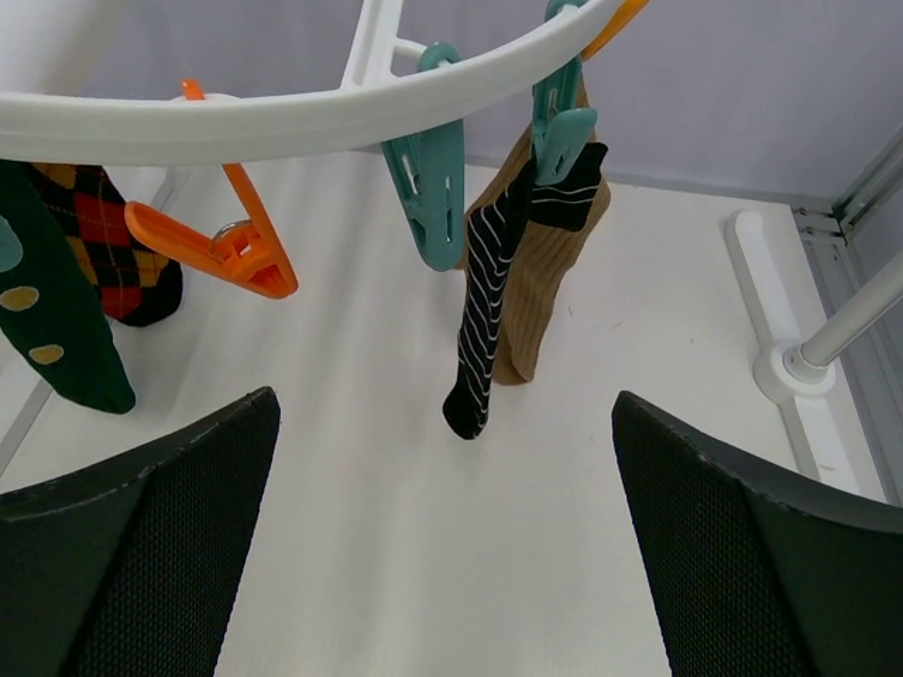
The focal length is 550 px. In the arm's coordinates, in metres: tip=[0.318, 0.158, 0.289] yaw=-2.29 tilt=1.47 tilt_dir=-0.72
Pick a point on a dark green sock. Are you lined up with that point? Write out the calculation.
Dark green sock: at (51, 318)
Going straight down, the gripper lands at: (432, 589)
Error right in the image ≈ -0.218 m
Error up in the image ≈ 0.112 m
Image right, in the arm's axes = (cos(yaw), sin(yaw)) = (cos(-2.29), sin(-2.29)) = (-0.659, -0.752)
Image up, in the arm's axes = (-sin(yaw), cos(yaw)) = (0.752, -0.659)
Move = error right * image right + error up * image up = -0.218 * (-0.659, -0.752) + 0.112 * (0.752, -0.659) = (0.228, 0.090) m
Target = tip + move = (0.318, 0.158) + (0.228, 0.090) = (0.546, 0.248) m
Distance to move = sqrt(0.228^2 + 0.090^2) = 0.245 m
Lined up (within 0.02 m)? 0.245 >= 0.02, so no
